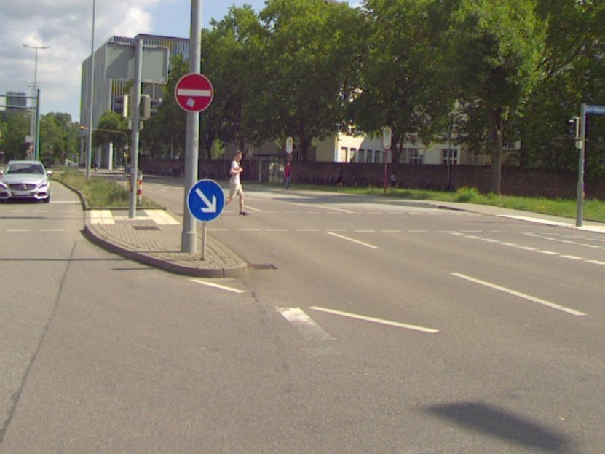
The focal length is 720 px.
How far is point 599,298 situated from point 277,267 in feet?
13.4

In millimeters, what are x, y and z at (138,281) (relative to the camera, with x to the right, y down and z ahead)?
(-2044, 655, 8889)

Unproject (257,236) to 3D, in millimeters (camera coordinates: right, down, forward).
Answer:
(-945, 185, 14696)

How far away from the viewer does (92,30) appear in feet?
132

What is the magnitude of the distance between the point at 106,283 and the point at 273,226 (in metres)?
8.86

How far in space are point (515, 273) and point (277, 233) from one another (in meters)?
6.01

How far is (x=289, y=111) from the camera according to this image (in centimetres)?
6550

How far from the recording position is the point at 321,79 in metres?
59.3

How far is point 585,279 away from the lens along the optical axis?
33.8 feet

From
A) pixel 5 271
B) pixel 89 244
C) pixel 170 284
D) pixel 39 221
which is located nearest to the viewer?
pixel 170 284

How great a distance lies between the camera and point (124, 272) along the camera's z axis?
953cm

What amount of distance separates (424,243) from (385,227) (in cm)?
351

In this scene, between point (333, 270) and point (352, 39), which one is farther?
point (352, 39)

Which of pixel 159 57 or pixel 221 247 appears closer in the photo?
pixel 221 247

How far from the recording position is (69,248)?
12.1m

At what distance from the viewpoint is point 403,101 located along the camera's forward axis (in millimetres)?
55764

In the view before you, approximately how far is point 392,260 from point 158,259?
12.1ft

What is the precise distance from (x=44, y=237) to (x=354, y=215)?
33.9ft

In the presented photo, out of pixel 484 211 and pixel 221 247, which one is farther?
pixel 484 211

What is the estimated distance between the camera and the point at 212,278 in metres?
9.49

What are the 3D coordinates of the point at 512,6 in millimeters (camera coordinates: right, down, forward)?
(9515, -9730, 33787)

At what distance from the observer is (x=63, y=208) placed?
71.3 feet

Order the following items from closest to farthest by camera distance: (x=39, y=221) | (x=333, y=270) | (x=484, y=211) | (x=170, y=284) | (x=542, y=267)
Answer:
(x=170, y=284), (x=333, y=270), (x=542, y=267), (x=39, y=221), (x=484, y=211)
